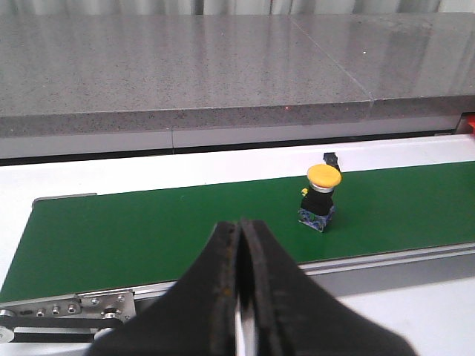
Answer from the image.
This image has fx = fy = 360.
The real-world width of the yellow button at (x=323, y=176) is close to 3.6cm.
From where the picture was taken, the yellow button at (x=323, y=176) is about 40.4cm away.
